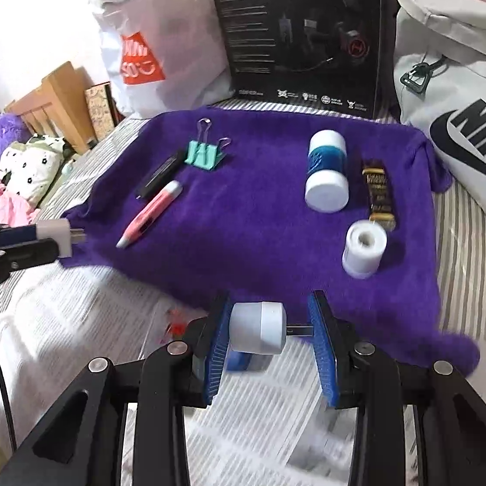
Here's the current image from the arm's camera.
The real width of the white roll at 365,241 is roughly 0.026 m.
